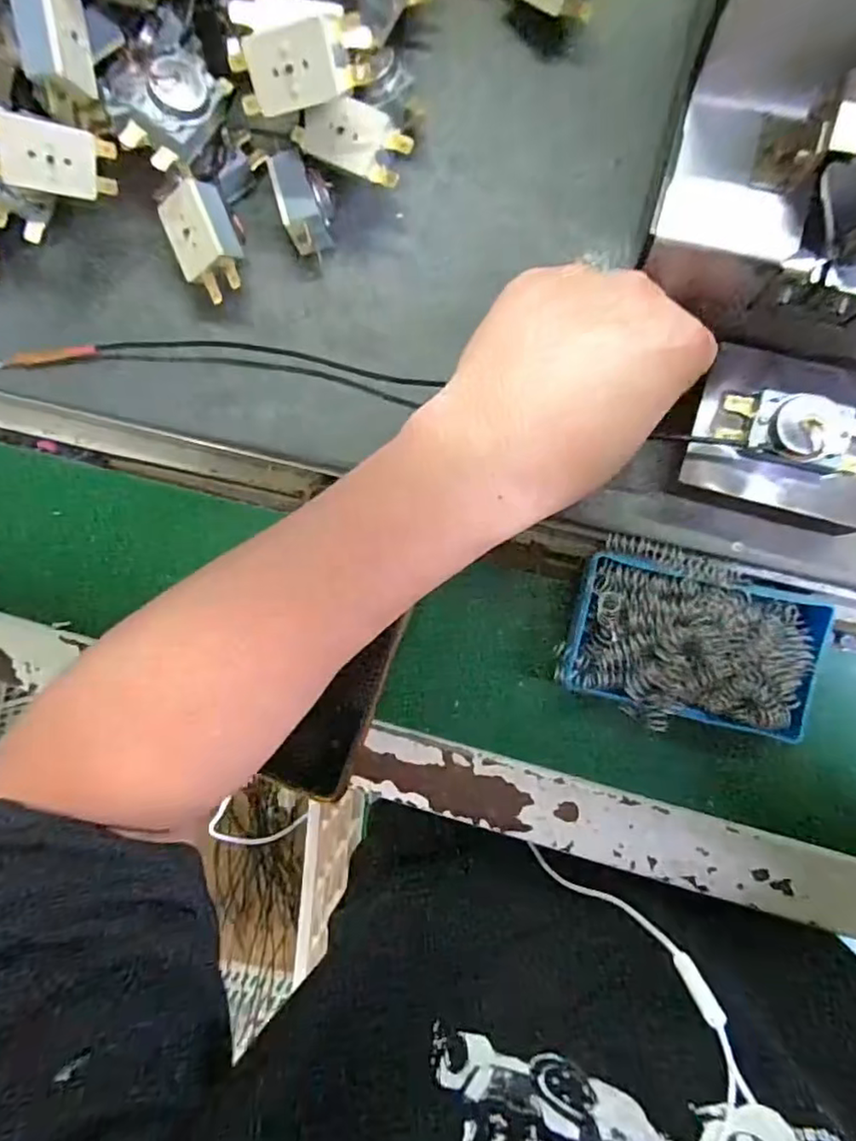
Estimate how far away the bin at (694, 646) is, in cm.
30.4
